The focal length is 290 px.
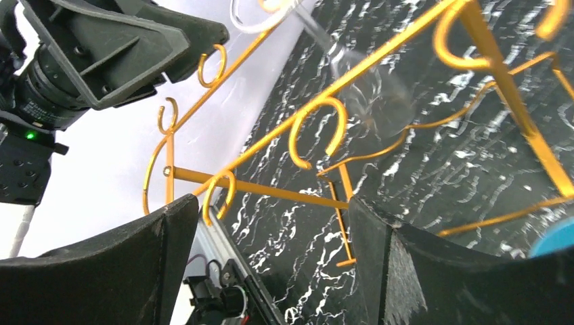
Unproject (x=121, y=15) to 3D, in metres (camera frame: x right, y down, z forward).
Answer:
(-0.106, -0.095, 0.185)

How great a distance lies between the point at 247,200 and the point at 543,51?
1.914 feet

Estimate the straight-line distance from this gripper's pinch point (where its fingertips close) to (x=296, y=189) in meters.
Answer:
0.452

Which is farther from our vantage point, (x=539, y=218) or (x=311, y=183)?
(x=311, y=183)

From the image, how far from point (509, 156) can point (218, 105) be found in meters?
0.572

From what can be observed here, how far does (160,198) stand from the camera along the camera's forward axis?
74.8 centimetres

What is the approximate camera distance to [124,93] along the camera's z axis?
20.2cm

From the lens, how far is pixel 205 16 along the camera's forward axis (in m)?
0.592

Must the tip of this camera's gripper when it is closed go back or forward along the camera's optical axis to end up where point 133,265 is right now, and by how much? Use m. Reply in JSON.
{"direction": "back", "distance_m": 0.065}

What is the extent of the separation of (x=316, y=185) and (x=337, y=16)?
1.175 ft

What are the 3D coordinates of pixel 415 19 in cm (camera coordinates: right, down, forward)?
(21.2, -24.2, 48.3)

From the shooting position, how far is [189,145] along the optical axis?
2.339 ft

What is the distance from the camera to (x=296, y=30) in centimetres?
69.7

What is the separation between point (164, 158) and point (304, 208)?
361 millimetres

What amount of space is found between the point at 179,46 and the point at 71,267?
159mm

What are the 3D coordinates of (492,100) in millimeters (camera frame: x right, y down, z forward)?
(269, -85, 382)

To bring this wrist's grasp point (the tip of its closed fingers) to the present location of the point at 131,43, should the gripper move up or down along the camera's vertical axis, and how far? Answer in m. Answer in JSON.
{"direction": "up", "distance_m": 0.098}

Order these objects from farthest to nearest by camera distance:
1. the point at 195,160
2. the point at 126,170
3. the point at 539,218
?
the point at 195,160 → the point at 126,170 → the point at 539,218

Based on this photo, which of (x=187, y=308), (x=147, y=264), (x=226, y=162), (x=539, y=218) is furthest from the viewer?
(x=226, y=162)

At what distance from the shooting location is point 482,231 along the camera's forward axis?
361 mm

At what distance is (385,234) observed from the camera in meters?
0.096

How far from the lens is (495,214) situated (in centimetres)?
35.5

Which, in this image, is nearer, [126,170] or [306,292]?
[306,292]

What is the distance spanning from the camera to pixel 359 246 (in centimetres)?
12.8

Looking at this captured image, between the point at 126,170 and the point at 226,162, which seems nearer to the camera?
the point at 126,170

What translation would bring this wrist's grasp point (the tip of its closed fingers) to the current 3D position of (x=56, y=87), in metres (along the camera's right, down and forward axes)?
(-0.184, -0.082, 0.091)

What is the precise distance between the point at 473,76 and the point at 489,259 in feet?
1.395
